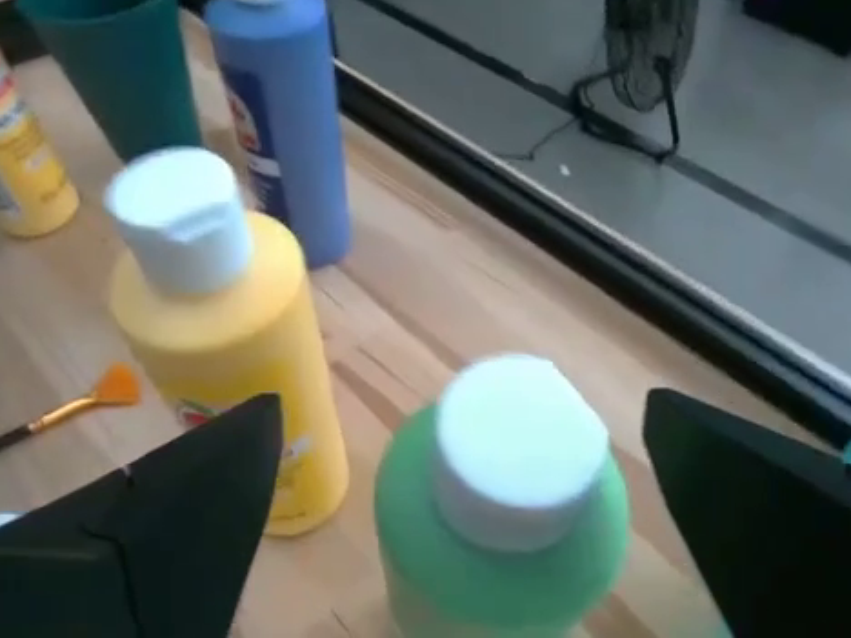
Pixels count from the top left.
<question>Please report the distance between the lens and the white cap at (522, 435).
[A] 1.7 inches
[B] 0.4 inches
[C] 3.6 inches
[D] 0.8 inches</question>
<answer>[C]</answer>
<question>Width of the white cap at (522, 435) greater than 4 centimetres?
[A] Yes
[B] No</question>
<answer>[B]</answer>
